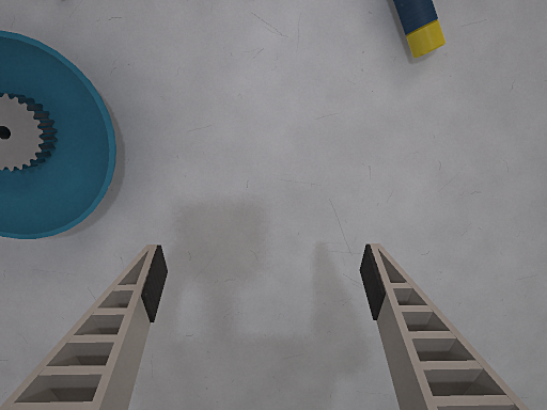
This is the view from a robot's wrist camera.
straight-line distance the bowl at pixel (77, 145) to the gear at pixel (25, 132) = 2.7 centimeters
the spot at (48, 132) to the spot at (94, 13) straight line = 7.4 centimeters
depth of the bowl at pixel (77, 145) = 22.0 centimeters
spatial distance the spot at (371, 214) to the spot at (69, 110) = 20.0 centimeters
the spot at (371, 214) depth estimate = 24.0 centimeters
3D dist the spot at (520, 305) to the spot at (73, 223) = 30.8 centimeters
